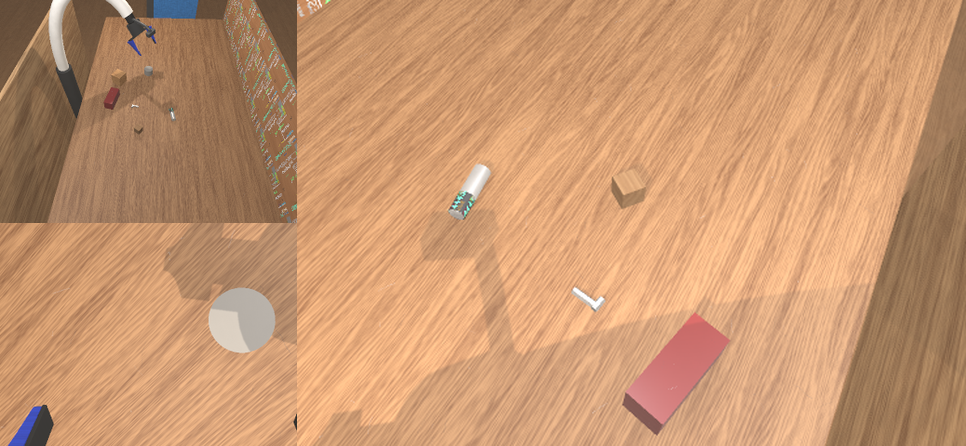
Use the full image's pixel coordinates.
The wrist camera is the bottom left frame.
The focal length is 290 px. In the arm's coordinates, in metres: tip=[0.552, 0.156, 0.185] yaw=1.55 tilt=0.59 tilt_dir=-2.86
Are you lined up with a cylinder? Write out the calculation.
Cylinder: at (241, 320)
Going straight down, the gripper lands at: (203, 358)
Offset right in the image ≈ 0.032 m
Offset up in the image ≈ 0.036 m
Image right, in the arm's axes = (cos(yaw), sin(yaw)) = (cos(1.55), sin(1.55)) = (0.021, 1.000)
Image up, in the arm's axes = (-sin(yaw), cos(yaw)) = (-1.000, 0.021)
Move = offset right × image right + offset up × image up = 0.032 × (0.021, 1.000) + 0.036 × (-1.000, 0.021) = (-0.035, 0.033) m
Goal = tip + move = (0.552, 0.156) + (-0.035, 0.033) = (0.517, 0.189) m
Length of the move = √((-0.035)² + 0.033²) = 0.048 m
Lined up (within 0.02 m)? 0.048 ≥ 0.02, so no
